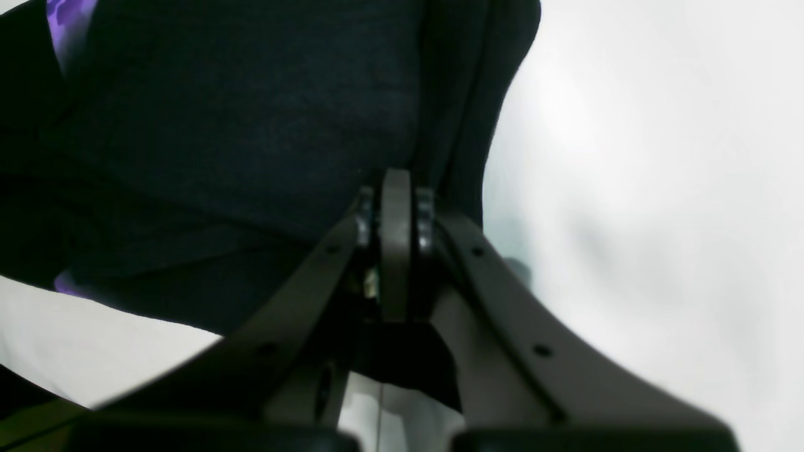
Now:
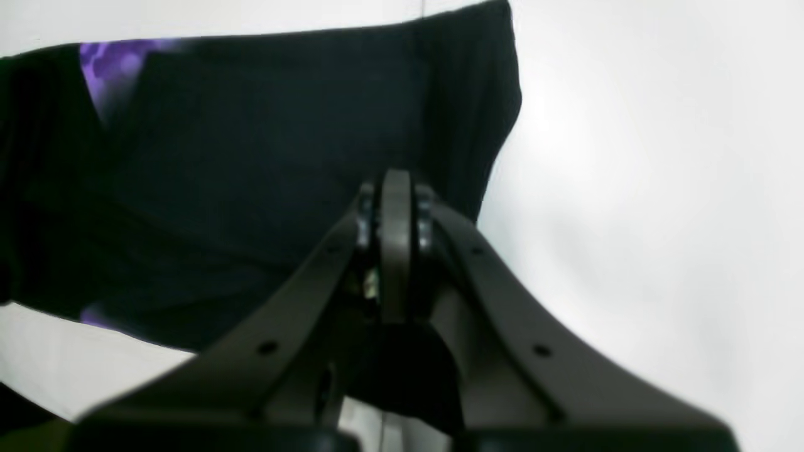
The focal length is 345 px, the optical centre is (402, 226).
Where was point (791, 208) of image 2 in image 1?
out of view
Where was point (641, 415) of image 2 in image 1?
on the gripper
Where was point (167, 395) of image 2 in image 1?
on the gripper
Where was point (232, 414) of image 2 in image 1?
on the gripper
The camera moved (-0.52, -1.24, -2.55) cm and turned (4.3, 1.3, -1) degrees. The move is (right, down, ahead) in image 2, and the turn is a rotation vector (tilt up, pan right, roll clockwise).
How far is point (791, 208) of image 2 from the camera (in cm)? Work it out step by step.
Match in image 1: out of view, so can't triangulate
Estimated depth ≈ 20.1 cm
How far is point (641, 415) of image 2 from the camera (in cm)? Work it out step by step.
Match in image 1: it moves with the camera, so can't triangulate
Estimated depth ≈ 4.6 cm
